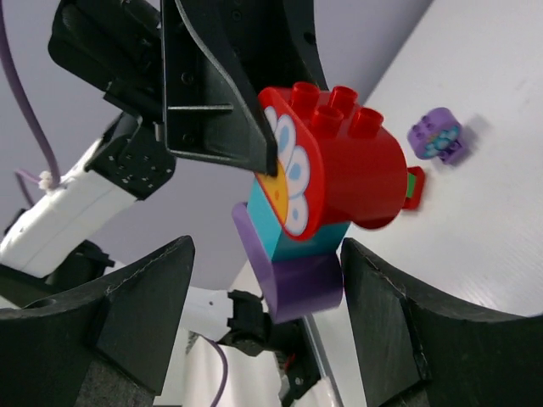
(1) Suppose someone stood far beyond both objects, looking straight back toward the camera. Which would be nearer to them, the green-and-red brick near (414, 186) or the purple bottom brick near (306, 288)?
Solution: the green-and-red brick
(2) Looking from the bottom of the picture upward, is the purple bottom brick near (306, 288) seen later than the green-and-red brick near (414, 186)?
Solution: no
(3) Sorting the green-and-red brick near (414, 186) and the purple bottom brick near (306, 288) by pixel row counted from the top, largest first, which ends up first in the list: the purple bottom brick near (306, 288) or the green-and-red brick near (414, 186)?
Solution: the purple bottom brick
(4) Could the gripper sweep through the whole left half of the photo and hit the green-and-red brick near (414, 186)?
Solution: no
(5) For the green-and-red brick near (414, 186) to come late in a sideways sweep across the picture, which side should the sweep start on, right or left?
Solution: left
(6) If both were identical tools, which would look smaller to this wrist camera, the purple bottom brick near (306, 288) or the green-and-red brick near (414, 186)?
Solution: the green-and-red brick
